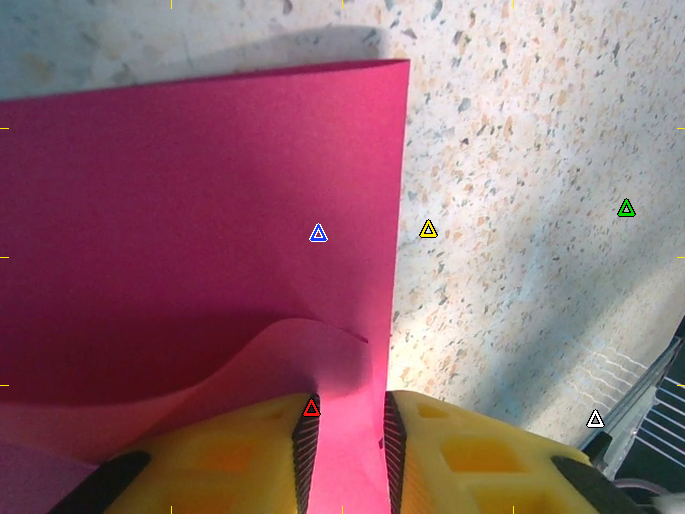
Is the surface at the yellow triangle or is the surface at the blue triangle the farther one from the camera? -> the surface at the yellow triangle
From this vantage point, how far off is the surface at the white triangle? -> about 349mm
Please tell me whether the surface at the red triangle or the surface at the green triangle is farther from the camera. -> the surface at the green triangle
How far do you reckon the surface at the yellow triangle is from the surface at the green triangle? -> about 135mm
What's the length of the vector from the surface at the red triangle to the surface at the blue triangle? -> about 36mm
